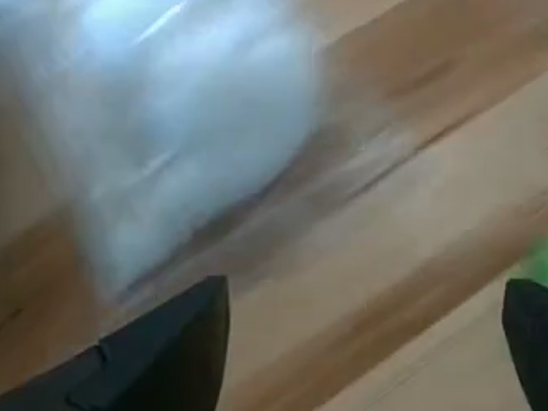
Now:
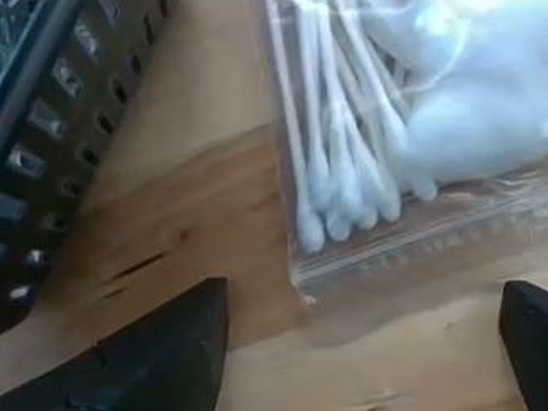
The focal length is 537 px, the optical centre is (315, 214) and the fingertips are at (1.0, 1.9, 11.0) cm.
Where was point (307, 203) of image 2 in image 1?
[106, 262]
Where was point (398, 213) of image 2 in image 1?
[168, 257]
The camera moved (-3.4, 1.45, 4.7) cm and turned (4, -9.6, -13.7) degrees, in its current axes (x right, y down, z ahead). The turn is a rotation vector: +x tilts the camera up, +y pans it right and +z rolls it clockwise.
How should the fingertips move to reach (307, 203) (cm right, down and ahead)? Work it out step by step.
In image 1: (106, 262)
Lens distortion: small
Without the rotation = (106, 262) rotated by (-4, 9.6, 13.7) degrees = (193, 258)
Disparity in x = 193 - 307 = -114 px
Pixels from centre = 193 - 315 = -122 px
Depth = (focal length × move right - pixels from centre × move ahead) / disparity = (537 × (-3.4) - (-122) × 4.7) / (-114) = (-1825.8 - (-573.4)) / (-114) = -1252.4 / (-114) = 11.0 cm
Right of the camera = (x - centre x) × depth / focal length = (307 - 315) × 11.0 / 537 = -0.2 cm
Down from the camera = (y - centre y) × depth / focal length = (203 - 214) × 11.0 / 537 = -0.2 cm
Offset = (right, down, depth) - fingertips = (-0.2, -0.2, 11.0) - (1.0, 1.9, 11.0) = (-1.2, -2.1, 0.0) cm
Would the fingertips close on that exact spot? no
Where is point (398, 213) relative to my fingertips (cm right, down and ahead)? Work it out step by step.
In image 1: (168, 257)
Lens distortion: small
Without the rotation = (168, 257) rotated by (-4, 9.6, 13.7) degrees = (250, 268)
Disparity in x = 250 - 398 = -148 px
Pixels from centre = 250 - 315 = -65 px
Depth = (focal length × move right - pixels from centre × move ahead) / disparity = (537 × (-3.4) - (-65) × 4.7) / (-148) = (-1825.8 - (-305.5)) / (-148) = -1520.3 / (-148) = 10.3 cm
Right of the camera = (x - centre x) × depth / focal length = (398 - 315) × 10.3 / 537 = 1.6 cm
Down from the camera = (y - centre y) × depth / focal length = (213 - 214) × 10.3 / 537 = 0.0 cm
Offset = (right, down, depth) - fingertips = (1.6, 0.0, 10.3) - (1.0, 1.9, 11.0) = (0.6, -1.9, -0.7) cm
Would the fingertips close on that exact spot? no
